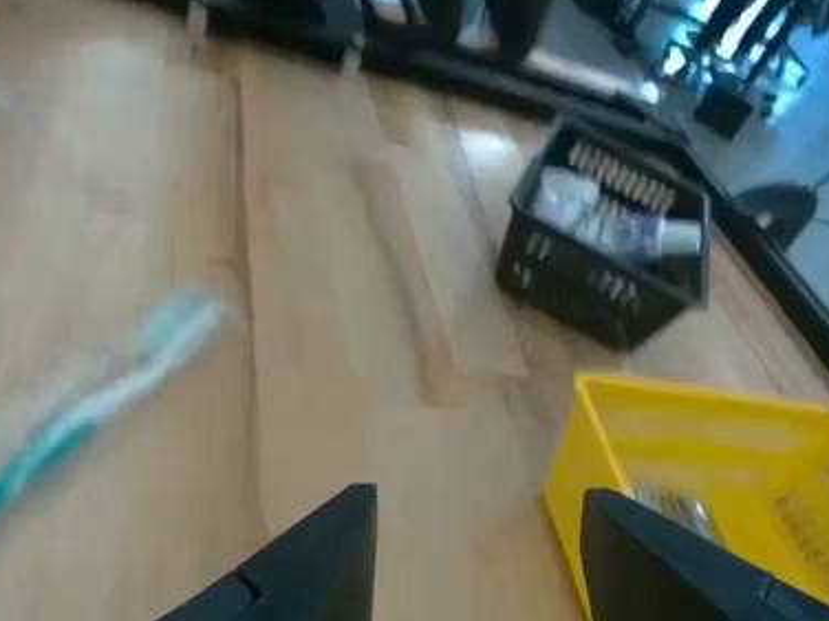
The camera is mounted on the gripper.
To avoid a collision with the yellow basket at column 816, row 516, should the gripper sidestep left or right?

Left

If the toothbrush at column 179, row 327 stays put, which way does the yellow basket at column 816, row 516 go to reach it, right or left?

Left

Looking at the frame, which way is the toothbrush at column 179, row 327 from the yellow basket at column 816, row 516, up or down?

Up

